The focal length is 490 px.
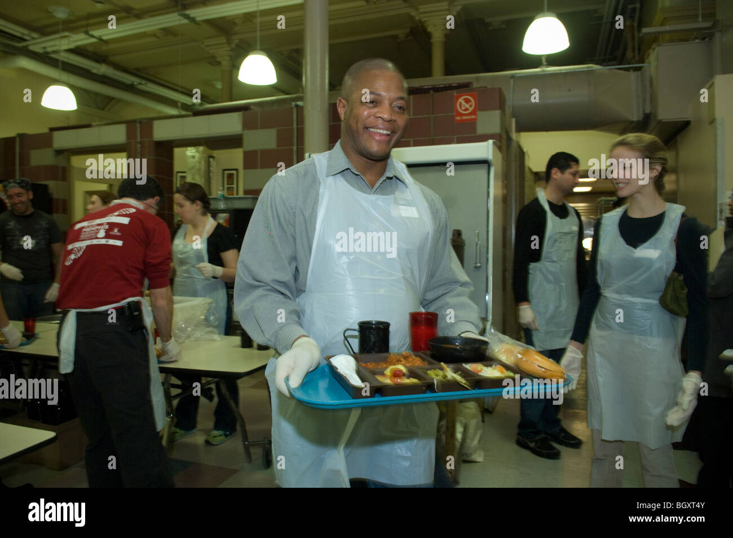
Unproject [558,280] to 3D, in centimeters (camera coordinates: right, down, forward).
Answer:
(127, 8, 324)

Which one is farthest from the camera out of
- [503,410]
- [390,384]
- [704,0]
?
[704,0]

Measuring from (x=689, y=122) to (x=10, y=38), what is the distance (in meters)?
8.77

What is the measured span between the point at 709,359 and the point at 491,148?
1926 millimetres

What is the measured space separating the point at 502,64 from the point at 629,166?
8.01m

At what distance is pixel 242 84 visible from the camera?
9.66 m

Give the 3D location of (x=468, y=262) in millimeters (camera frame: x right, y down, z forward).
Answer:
(779, -52, 3740)

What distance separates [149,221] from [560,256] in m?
2.48

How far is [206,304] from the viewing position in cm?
320

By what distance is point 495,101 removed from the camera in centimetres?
439

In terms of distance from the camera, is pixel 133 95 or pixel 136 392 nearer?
pixel 136 392

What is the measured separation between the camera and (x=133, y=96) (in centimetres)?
919

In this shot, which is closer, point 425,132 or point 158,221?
point 158,221

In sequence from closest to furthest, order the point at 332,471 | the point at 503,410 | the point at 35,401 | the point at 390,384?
the point at 390,384 → the point at 332,471 → the point at 35,401 → the point at 503,410

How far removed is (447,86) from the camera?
4688 millimetres

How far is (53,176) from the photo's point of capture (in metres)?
7.09

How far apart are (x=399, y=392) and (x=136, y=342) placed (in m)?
1.52

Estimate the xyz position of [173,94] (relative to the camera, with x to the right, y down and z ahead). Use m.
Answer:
(-3.77, -3.41, 9.57)

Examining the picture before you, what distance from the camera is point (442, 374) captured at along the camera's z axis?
49.2 inches

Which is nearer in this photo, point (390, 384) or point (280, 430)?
point (390, 384)

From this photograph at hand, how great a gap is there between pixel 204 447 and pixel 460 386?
2.65 m

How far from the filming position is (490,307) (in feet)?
12.0
